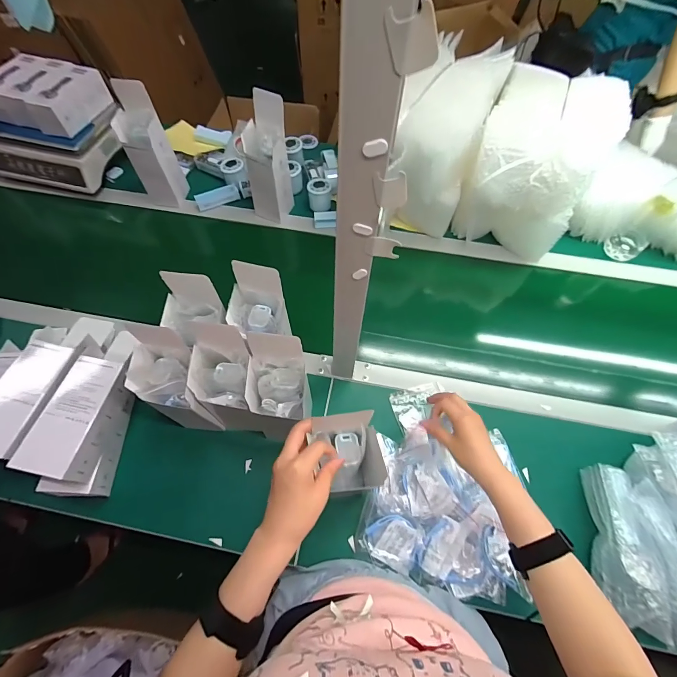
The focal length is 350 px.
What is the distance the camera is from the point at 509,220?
2.399 ft

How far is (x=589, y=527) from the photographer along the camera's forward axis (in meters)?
0.532

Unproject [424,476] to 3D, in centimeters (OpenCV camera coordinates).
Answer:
(12.8, 20.6, 52.6)

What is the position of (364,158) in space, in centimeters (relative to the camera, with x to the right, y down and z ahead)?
(1.9, -13.2, 25.2)

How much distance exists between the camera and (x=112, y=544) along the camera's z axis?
3.674 ft

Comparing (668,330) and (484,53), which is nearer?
(484,53)

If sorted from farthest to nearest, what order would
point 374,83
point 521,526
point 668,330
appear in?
point 668,330 > point 521,526 > point 374,83

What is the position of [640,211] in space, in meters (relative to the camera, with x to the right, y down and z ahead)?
(0.623, -0.263, 0.722)

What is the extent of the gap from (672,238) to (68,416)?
3.822 ft

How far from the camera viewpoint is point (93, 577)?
1050 mm

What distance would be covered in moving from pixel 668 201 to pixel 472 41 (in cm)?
131.8

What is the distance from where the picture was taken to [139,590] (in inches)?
41.42

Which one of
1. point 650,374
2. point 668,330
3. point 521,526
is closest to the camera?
point 521,526

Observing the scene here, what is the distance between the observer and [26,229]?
1.026 m

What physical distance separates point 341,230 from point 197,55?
2260mm

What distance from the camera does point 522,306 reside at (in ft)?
3.571

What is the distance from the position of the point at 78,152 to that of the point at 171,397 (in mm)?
670

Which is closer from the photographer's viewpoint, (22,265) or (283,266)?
(283,266)

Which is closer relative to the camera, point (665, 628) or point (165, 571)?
point (665, 628)

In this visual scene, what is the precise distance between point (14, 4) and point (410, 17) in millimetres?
480

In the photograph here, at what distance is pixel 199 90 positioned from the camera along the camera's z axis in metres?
1.939

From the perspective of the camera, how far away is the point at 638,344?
1.024 meters

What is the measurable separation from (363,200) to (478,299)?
72.8cm
